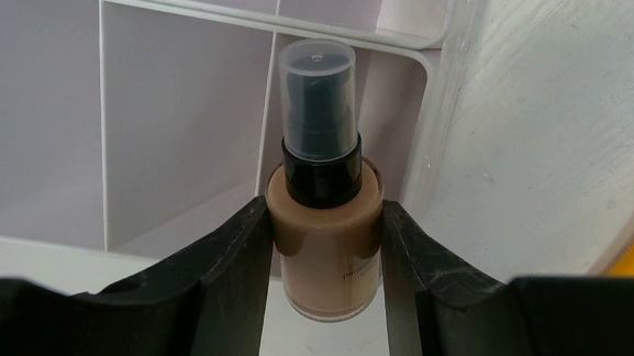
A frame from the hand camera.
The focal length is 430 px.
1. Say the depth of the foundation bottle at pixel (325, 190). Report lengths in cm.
12.0
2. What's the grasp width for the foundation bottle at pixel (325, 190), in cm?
3.3
